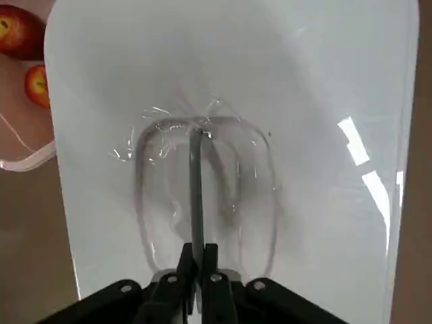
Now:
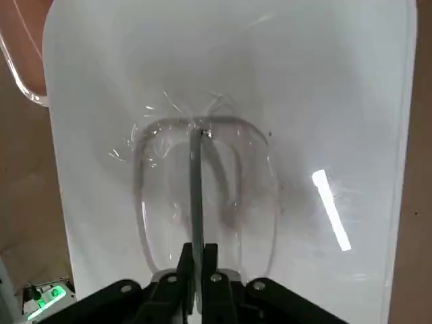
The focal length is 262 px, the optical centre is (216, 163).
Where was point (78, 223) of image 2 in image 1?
hidden
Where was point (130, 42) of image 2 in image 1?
[113, 132]
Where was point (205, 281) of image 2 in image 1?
on the gripper
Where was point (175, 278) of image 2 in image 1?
on the gripper
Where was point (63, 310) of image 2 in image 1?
on the gripper
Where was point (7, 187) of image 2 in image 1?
out of view
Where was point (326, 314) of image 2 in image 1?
on the gripper
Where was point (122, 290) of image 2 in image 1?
on the gripper
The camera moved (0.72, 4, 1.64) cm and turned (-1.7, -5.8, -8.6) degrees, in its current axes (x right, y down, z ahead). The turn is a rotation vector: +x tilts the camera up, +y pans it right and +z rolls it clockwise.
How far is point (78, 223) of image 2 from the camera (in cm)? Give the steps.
Same point in image 1: hidden, so can't triangulate
Estimated depth ≈ 18.9 cm
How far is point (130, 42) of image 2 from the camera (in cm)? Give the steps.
Same point in image 1: (113, 132)
Lens distortion: small
With the camera's turn undone = (113, 132) rotated by (1.7, 5.8, 8.6) degrees = (148, 113)
Shift in y = 113 − 42 = 71 px
Pixels from centre = 113 − 163 = -50 px
Depth = (focal length × move down − pixels from centre × move ahead) / shift = (262 × 4 − (-50) × 1.64) / 71 = (1048 − (-82)) / 71 = 1130 / 71 = 15.9 cm
